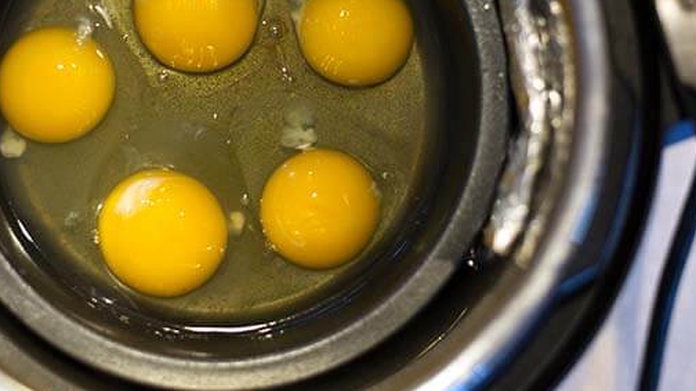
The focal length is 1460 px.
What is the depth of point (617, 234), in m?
0.41
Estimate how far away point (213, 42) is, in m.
0.48
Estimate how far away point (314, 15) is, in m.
0.48
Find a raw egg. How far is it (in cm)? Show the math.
Pixel: (162, 232)
Opposite edges: (107, 198), (217, 267)
Span in pixels = √((217 - 107)² + (267 - 198)²) = 130 px
True span ≈ 4.2 cm
Depth = focal length × true span / span in pixels = 1460 × 4.2 / 130 = 47.2 cm
